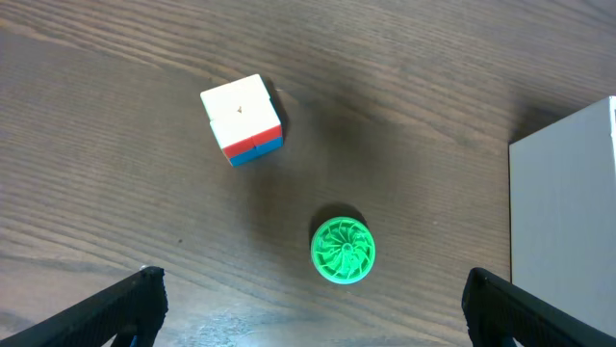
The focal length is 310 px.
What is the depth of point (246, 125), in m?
0.24
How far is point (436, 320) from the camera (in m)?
0.26
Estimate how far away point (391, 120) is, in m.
0.31
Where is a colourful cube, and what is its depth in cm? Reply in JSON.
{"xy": [244, 121], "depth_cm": 23.7}
